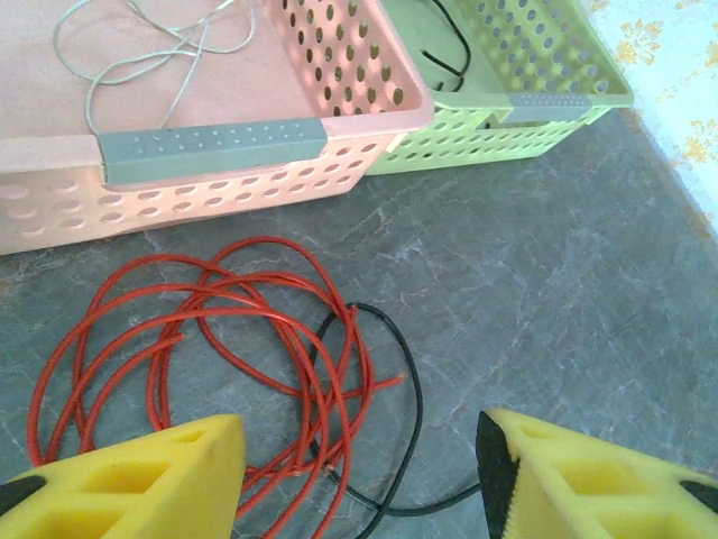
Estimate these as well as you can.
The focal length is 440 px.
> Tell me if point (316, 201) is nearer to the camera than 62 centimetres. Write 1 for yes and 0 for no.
1
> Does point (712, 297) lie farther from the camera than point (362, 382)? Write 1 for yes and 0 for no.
1
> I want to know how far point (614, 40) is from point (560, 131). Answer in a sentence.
Point (614, 40) and point (560, 131) sit about 30.5 centimetres from each other.
